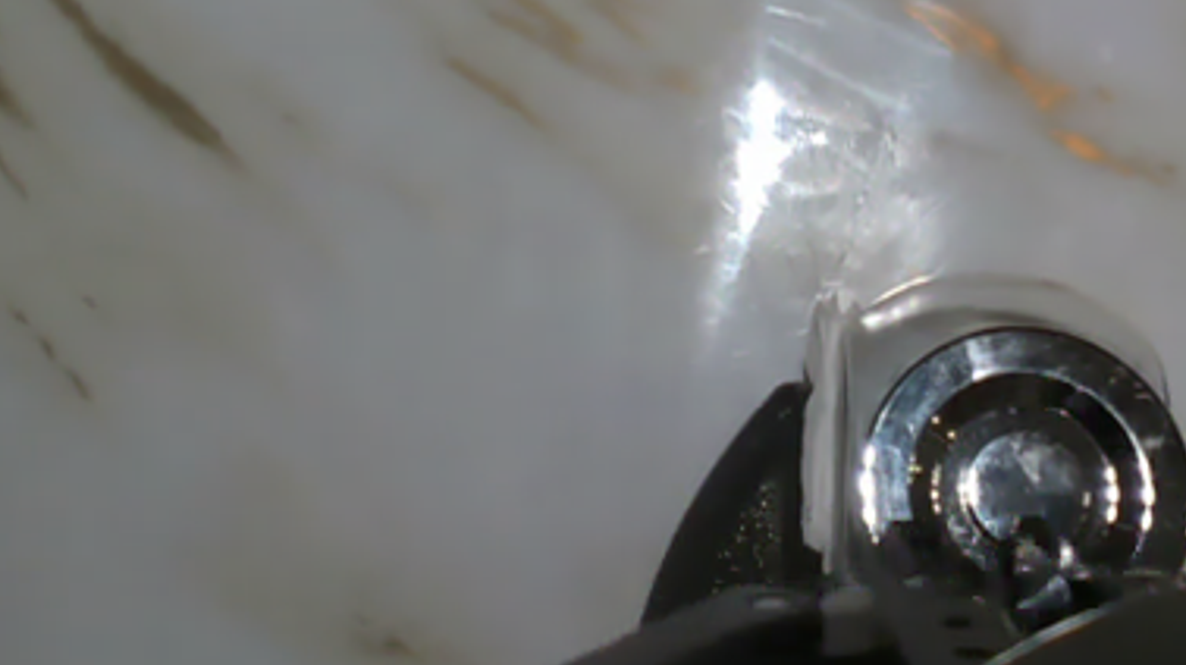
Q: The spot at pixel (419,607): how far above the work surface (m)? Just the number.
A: 0.000
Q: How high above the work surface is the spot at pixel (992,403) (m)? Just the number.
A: 0.088
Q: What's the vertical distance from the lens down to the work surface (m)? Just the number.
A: 0.315
